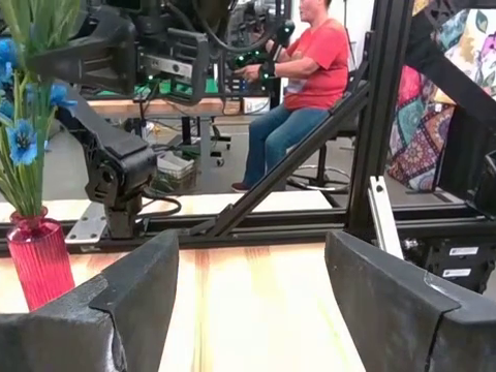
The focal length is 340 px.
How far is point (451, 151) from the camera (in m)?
2.380
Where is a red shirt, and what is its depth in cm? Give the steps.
Position in the image: (315, 92)
Opposite edges: (315, 108), (318, 27)
Size in the image = √((318 − 315)² + (108 − 27)²) = 81 px
Physical size ≈ 45.7 cm
Depth = focal length × physical size ÷ size in the image = 340 × 45.7 ÷ 81 = 191.8 cm
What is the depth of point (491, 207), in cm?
53.7
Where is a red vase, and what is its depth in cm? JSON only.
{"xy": [35, 236], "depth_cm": 33.8}
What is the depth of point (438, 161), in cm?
246.7
